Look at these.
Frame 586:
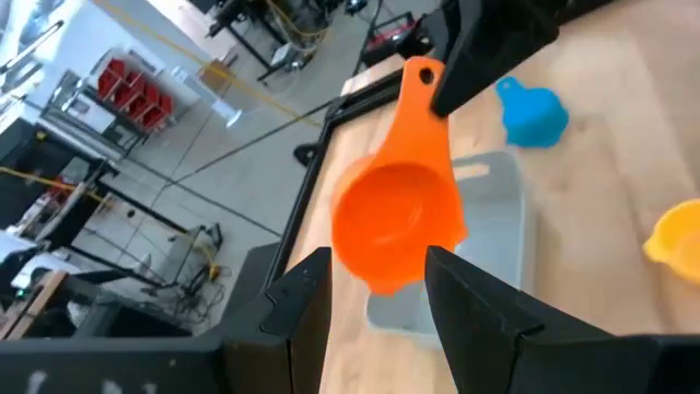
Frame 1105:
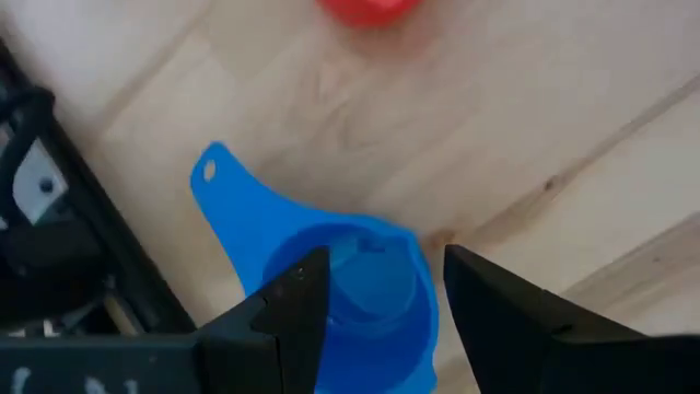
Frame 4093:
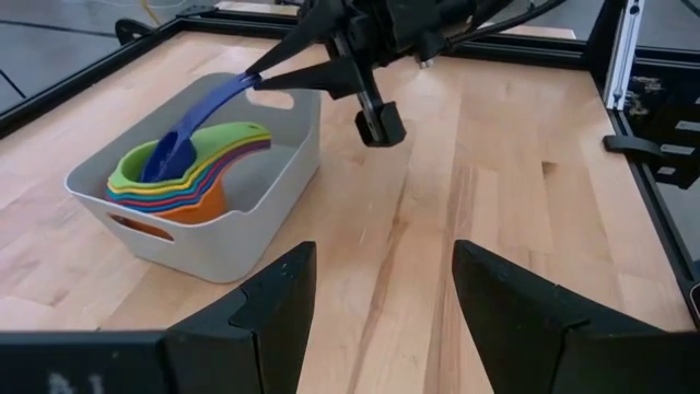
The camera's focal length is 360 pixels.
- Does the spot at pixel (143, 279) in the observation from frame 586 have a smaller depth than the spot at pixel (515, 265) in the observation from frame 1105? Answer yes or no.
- no
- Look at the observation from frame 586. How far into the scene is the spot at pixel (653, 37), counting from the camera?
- about 1.3 feet
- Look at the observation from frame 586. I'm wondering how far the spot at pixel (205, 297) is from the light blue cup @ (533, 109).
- about 8.7 feet
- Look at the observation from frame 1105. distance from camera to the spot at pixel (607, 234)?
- about 0.5 feet
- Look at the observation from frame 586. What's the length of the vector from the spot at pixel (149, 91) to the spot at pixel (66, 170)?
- about 9.8 feet
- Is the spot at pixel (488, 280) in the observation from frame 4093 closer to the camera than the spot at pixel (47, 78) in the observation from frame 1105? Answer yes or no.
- yes
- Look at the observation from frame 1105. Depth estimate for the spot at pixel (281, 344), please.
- about 0.2 feet
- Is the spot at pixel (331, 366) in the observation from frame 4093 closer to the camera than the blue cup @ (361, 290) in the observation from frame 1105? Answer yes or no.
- no
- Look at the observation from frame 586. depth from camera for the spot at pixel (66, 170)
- about 8.2 feet
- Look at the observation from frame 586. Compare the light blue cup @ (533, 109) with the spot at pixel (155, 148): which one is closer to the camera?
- the light blue cup @ (533, 109)
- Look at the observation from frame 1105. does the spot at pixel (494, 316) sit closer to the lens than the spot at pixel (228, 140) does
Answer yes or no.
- yes
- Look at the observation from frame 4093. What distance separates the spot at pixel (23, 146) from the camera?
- about 1.4 feet
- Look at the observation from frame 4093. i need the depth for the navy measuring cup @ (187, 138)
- about 0.9 feet
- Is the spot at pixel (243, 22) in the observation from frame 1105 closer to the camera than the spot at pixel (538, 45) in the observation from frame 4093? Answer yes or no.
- yes
